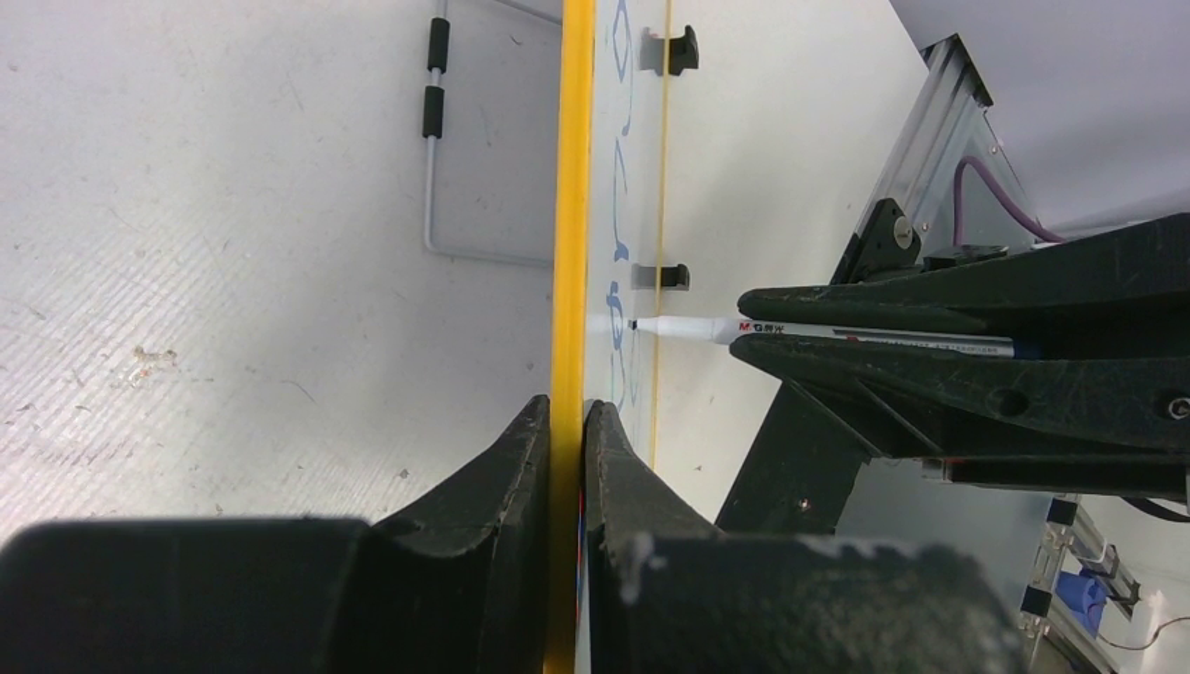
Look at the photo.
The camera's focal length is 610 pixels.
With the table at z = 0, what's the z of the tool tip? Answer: 201 mm
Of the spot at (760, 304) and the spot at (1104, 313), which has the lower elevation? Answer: the spot at (760, 304)
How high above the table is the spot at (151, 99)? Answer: 0 mm
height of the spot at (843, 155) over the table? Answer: 0 mm
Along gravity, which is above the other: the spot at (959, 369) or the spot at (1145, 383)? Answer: the spot at (1145, 383)
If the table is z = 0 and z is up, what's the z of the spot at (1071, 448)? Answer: 260 mm
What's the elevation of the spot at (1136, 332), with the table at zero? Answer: 270 mm
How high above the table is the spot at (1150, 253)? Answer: 274 mm
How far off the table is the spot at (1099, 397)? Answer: 268 mm
